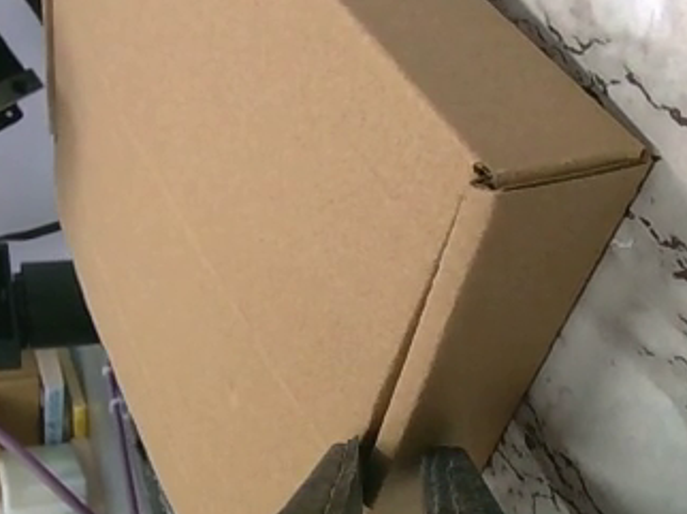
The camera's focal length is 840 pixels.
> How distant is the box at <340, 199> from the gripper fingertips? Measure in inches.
1.8in.
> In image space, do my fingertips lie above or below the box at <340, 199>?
Below.
